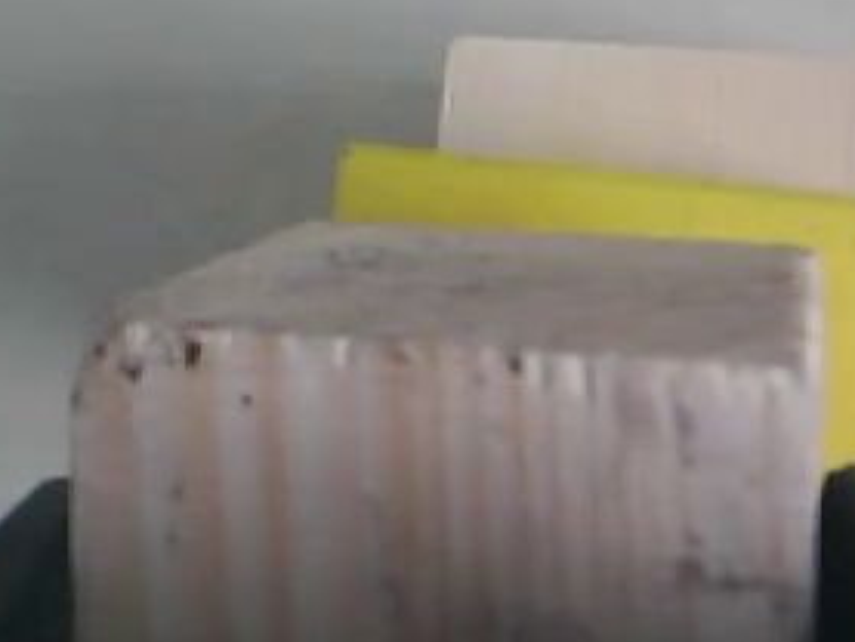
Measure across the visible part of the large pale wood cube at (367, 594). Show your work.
Real size ≈ 4.8 cm
Edges: (78, 594), (810, 594)
Apparent size = 810 − 78 = 732 px
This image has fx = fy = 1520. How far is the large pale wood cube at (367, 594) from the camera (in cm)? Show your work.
Depth = focal length × real size / apparent size = 1520 × 4.8 / 732 = 10.0 cm
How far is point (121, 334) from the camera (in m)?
0.101
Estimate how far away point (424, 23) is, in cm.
31.8
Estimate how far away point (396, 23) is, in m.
0.320
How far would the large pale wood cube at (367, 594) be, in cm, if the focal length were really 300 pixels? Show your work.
Depth = focal length × real size / apparent size = 300 × 4.8 / 732 = 2.0 cm
